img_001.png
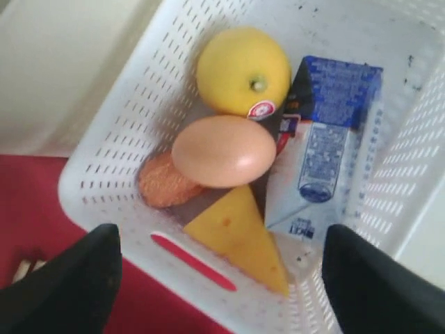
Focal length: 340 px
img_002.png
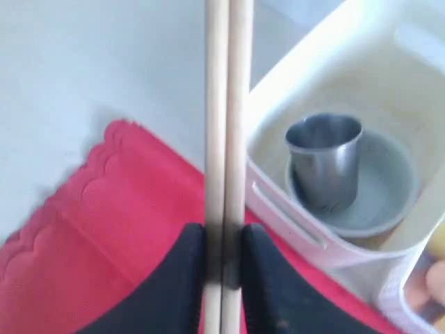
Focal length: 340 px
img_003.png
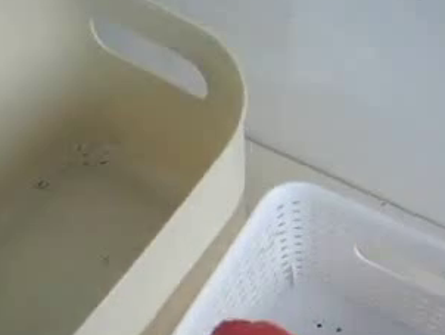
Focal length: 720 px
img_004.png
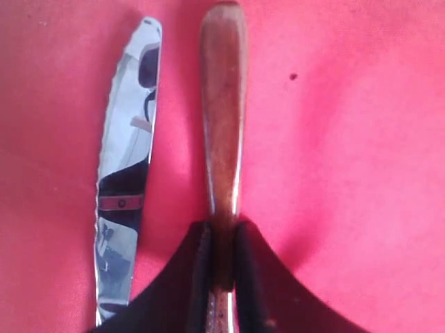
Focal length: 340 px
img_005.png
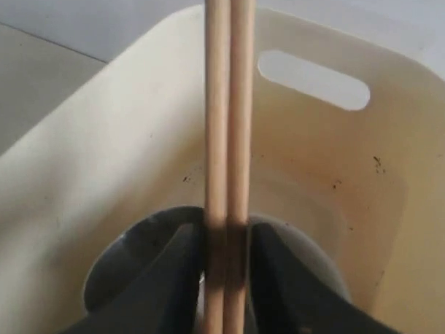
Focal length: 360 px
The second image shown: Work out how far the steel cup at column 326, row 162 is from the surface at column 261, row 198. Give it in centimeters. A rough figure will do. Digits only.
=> 8
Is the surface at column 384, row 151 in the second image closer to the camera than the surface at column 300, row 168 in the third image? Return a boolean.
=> true
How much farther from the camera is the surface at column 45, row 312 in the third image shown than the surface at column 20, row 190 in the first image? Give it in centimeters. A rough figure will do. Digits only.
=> 16
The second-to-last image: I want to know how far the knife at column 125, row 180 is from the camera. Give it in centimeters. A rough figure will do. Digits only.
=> 11
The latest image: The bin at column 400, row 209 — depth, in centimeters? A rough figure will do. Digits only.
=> 21
